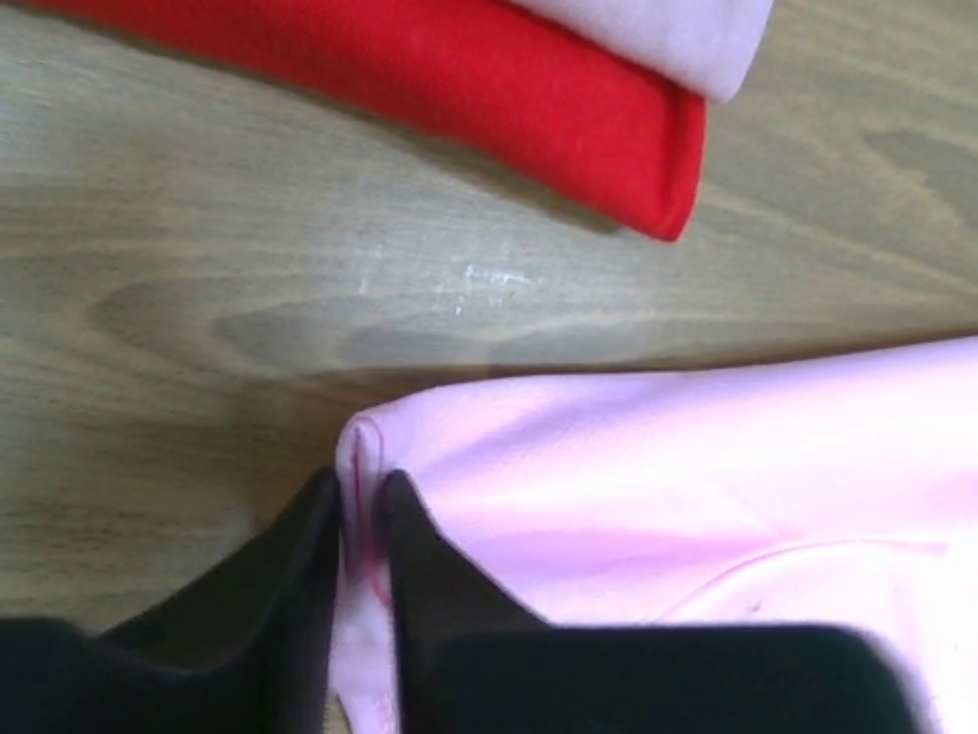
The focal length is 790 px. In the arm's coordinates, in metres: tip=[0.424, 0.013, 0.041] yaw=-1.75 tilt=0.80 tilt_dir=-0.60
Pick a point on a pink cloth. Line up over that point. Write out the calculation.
Pink cloth: pixel (851, 488)
Spot straight below the gripper: (318, 457)
Gap right in the picture ≈ 0.151 m
Gap up in the picture ≈ -0.021 m
Picture right, in the arm's axes = (cos(yaw), sin(yaw)) = (cos(-1.75), sin(-1.75)) = (-0.178, -0.984)
Picture up, in the arm's axes = (-sin(yaw), cos(yaw)) = (0.984, -0.178)
Move = gap right × picture right + gap up × picture up = 0.151 × (-0.178, -0.984) + (-0.021) × (0.984, -0.178) = (-0.048, -0.145) m
Target = tip + move = (0.424, 0.013) + (-0.048, -0.145) = (0.376, -0.132) m
Length of the move = √((-0.048)² + (-0.145)²) = 0.153 m
Lined up already (within 0.02 m)? 0.153 ≥ 0.02, so no
